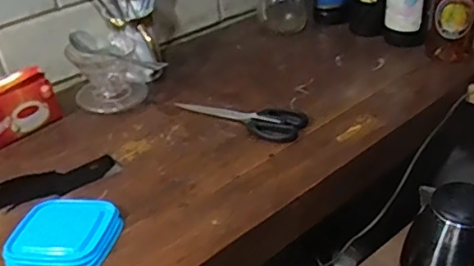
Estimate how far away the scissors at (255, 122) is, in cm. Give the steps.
Edges: (178, 108), (306, 115)
Real span parallel to the image plane ≈ 18.1 cm
Span in pixels = sqrt((306 - 178)^2 + (115 - 108)^2) = 128 px
Focal length ≈ 540 px
Distance from the camera = focal length * real span / span in pixels = 540 * 18.1 / 128 = 76.4 cm
